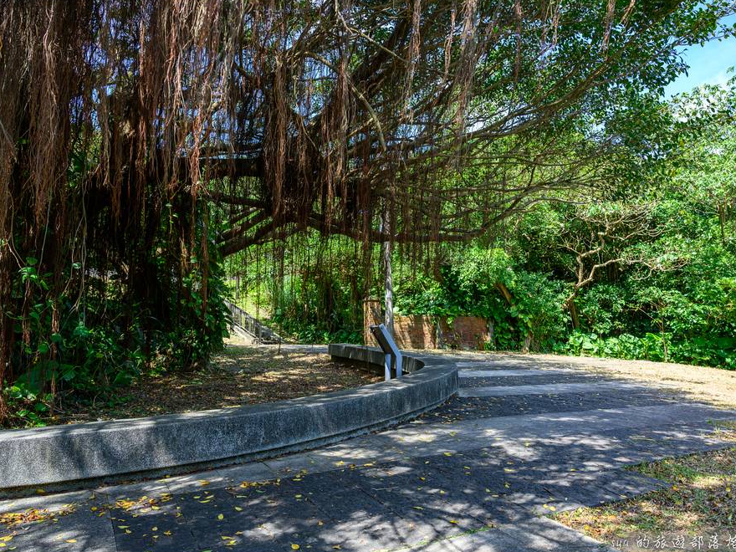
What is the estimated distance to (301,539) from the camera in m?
2.82

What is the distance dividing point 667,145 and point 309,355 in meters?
7.08

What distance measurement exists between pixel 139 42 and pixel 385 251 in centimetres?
395

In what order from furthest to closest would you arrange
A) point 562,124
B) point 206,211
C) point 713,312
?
point 713,312 > point 562,124 > point 206,211

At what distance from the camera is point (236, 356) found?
10.2 meters

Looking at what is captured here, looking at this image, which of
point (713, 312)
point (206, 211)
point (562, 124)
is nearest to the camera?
point (206, 211)

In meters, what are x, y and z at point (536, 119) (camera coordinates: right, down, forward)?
(1.93, -1.79, 6.62)

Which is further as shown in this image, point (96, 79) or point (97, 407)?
point (97, 407)

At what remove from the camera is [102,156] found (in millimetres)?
4178

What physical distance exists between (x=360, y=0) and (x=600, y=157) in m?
4.02

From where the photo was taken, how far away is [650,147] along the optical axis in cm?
745

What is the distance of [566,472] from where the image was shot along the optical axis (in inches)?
153

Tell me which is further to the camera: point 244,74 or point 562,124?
point 562,124

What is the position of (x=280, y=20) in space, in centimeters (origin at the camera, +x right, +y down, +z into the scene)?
(-67, -196, 448)

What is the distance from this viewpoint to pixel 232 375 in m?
7.51

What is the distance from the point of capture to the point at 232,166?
17.2 ft

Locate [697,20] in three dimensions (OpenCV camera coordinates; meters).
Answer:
(3.58, -2.78, 6.28)

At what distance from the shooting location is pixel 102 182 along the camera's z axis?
4.84 m

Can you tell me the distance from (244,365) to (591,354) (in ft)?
31.0

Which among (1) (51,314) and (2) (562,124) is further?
(2) (562,124)

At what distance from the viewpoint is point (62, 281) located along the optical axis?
4.87m

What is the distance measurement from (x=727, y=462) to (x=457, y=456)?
6.40 ft

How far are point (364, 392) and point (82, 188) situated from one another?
290 cm
